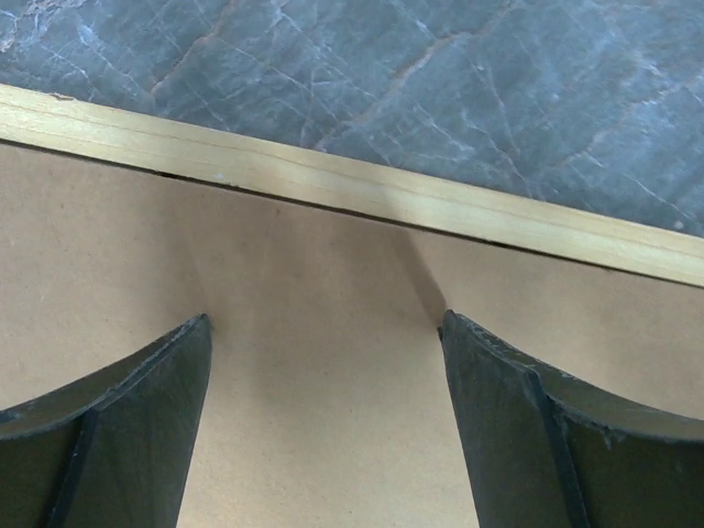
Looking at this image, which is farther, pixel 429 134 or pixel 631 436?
pixel 429 134

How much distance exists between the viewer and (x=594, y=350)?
0.549 ft

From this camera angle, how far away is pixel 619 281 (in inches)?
6.38

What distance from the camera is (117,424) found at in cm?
8.2

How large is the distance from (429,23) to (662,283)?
11.5 centimetres

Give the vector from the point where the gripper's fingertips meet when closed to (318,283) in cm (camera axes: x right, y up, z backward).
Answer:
(-0.3, 1.3, -0.5)

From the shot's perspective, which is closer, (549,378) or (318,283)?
(549,378)

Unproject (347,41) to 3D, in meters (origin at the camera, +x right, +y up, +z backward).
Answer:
(-0.002, 0.069, -0.146)

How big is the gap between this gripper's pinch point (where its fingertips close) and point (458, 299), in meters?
0.045

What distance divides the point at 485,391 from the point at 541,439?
0.028 meters

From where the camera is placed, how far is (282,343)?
15.7 centimetres

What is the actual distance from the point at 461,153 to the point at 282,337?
0.277 ft

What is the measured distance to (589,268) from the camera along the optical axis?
16.0 centimetres

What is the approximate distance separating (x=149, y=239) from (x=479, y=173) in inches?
4.27

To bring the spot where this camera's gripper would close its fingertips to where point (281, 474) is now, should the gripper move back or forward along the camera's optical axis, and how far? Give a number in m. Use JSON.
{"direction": "forward", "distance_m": 0.021}

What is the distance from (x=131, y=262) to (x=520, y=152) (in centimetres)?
13.0

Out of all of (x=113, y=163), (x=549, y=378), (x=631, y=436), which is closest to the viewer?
(x=631, y=436)

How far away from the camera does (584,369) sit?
169mm

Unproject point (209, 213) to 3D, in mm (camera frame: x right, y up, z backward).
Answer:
(-44, 16, -146)

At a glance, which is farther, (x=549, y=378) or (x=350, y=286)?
(x=350, y=286)

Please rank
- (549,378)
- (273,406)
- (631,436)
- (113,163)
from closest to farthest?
1. (631,436)
2. (549,378)
3. (113,163)
4. (273,406)

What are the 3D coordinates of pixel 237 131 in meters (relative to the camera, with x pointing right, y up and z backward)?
(-0.037, 0.042, -0.150)

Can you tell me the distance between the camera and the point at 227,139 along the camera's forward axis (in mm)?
139

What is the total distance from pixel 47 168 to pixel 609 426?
154 millimetres

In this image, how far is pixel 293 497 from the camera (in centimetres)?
17.4

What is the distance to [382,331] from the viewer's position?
0.160 m

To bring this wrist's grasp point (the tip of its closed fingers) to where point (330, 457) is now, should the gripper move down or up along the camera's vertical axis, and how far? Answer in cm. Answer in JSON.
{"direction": "down", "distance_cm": 5.0}
